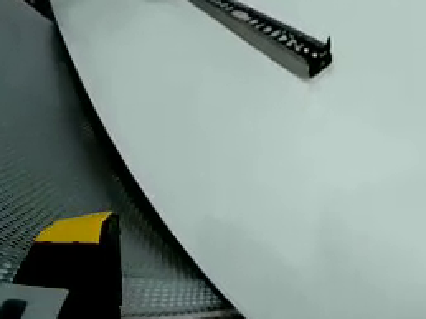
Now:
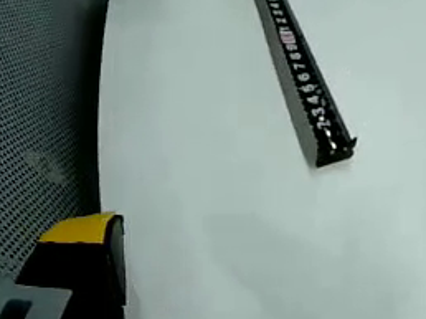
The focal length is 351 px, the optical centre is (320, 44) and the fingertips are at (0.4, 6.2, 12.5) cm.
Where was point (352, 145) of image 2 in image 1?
[328, 49]
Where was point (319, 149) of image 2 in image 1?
[308, 62]
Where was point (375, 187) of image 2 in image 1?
[359, 84]
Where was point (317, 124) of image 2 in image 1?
[296, 49]
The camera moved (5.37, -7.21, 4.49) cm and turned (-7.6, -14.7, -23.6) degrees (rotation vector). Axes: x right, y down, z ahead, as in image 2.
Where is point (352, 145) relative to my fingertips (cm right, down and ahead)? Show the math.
Same point in image 1: (328, 49)
Lens distortion: small
Corrected for the turn = (328, 49) rotated by (7.6, 14.7, 23.6) degrees = (425, 25)
Shift in y = 25 − 145 = -120 px
Pixels from centre = 25 − 44 = -19 px
Depth = (focal length × move down − pixels from centre × move ahead) ÷ shift = (351 × (-7.21) − (-19) × 4.49) ÷ (-120) = (-2530.71 − (-85.31)) ÷ (-120) = -2445.4 ÷ (-120) = 20.4 cm
Right of the camera ≈ 1.9 cm
Down from the camera ≈ 6.0 cm
Offset = (right, down, depth) − fingertips = (1.9, 6.0, 20.4) − (0.4, 6.2, 12.5) = (1.5, -0.2, 7.9) cm
Between the fingers? no
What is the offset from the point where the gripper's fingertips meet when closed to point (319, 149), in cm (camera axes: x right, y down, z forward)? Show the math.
Same point in image 1: (308, 62)
Lens distortion: small
Corrected for the turn = (308, 62) rotated by (7.6, 14.7, 23.6) degrees = (400, 29)
Shift in y = 29 − 149 = -120 px
Pixels from centre = 29 − 44 = -15 px
Depth = (focal length × move down − pixels from centre × move ahead) ÷ shift = (351 × (-7.21) − (-15) × 4.49) ÷ (-120) = (-2530.71 − (-67.35)) ÷ (-120) = -2463.36 ÷ (-120) = 20.5 cm
Right of the camera ≈ -0.1 cm
Down from the camera ≈ 6.4 cm
Offset = (right, down, depth) − fingertips = (-0.1, 6.4, 20.5) − (0.4, 6.2, 12.5) = (-0.5, 0.2, 8.0) cm
Between the fingers? no
